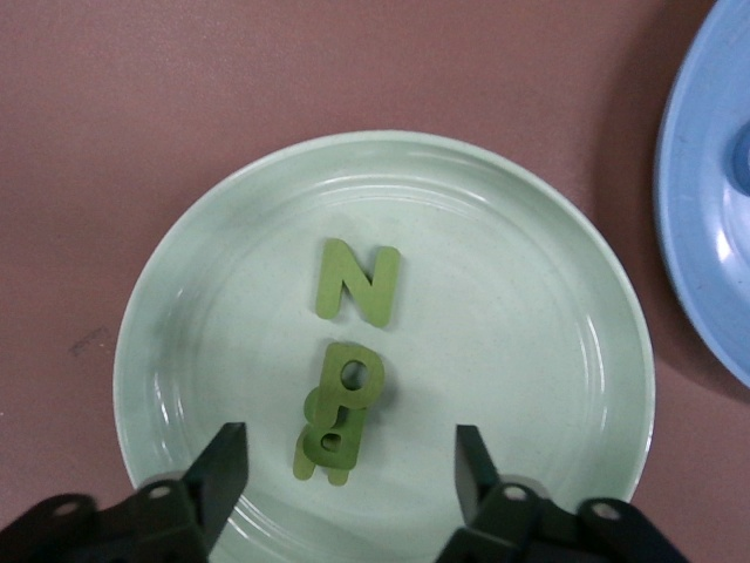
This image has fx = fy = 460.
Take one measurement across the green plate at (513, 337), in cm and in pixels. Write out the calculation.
Real size ≈ 19.0 cm
Edges: (117, 347), (649, 347)
Size in pixels = 649 − 117 = 532 px
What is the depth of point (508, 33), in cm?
17.1
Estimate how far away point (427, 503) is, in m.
0.20
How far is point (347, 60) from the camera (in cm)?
17.4
